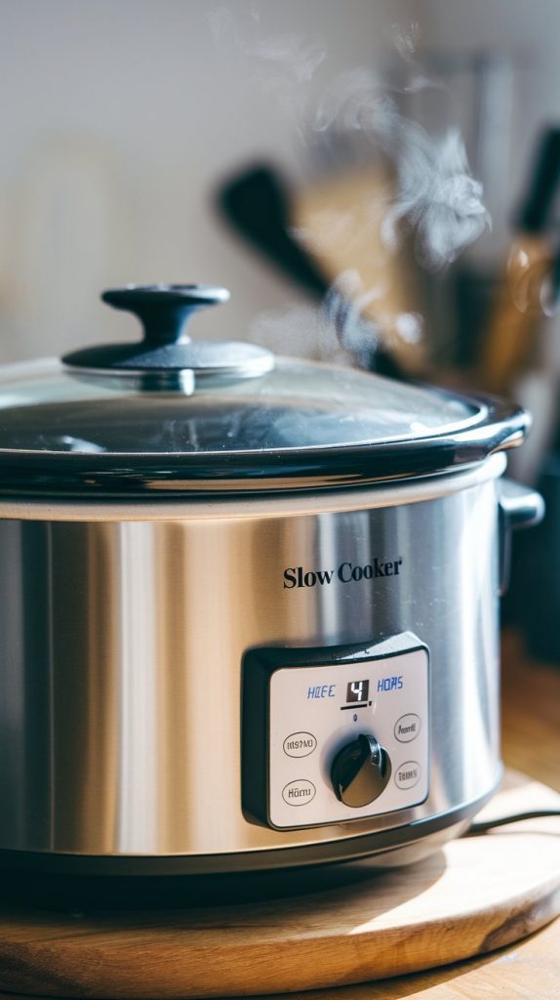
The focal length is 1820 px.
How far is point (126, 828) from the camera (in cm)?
89.0
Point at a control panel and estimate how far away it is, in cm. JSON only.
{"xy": [335, 732], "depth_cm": 89.9}
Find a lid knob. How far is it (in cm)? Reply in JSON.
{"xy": [172, 337], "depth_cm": 101.5}
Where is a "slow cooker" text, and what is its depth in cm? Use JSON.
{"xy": [340, 573], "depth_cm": 89.6}
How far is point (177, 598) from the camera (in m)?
0.878
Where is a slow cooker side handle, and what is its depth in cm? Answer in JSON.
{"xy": [513, 519], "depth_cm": 103.4}
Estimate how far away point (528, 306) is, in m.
1.524
